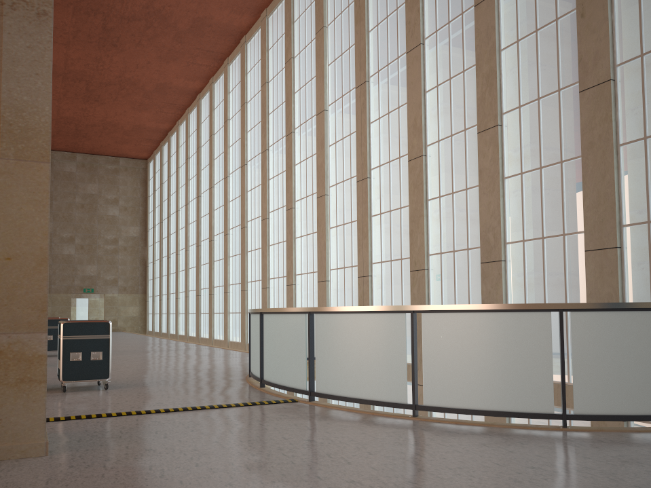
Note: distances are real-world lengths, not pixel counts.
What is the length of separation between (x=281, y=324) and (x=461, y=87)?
927 cm

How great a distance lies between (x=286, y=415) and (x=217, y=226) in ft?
98.4

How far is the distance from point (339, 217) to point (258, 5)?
14066mm

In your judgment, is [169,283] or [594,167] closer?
[594,167]

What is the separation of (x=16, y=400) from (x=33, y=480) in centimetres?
131

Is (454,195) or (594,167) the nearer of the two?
(594,167)

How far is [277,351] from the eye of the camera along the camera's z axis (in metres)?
12.2

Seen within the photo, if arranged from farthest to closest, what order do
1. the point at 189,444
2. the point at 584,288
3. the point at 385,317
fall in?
the point at 584,288 > the point at 385,317 > the point at 189,444

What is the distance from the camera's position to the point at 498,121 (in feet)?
51.5

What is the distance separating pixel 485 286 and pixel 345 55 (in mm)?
12139

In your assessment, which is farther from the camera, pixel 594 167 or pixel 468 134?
pixel 468 134

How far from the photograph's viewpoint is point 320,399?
24077 mm

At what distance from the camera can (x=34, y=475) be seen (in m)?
6.11

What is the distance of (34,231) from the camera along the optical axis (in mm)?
7213

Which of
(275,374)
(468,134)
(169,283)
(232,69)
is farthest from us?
(169,283)

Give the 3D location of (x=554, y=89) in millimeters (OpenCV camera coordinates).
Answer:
(5328, -3595, 14267)

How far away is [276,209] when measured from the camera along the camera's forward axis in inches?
1162

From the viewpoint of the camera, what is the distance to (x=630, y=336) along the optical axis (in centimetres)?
836

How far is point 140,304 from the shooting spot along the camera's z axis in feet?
196

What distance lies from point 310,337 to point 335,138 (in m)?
14.3

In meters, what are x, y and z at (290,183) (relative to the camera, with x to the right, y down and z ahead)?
(-1.59, -2.76, 27.76)

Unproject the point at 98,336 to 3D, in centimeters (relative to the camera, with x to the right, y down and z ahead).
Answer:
(-502, 204, 1311)

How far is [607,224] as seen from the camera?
12562 mm
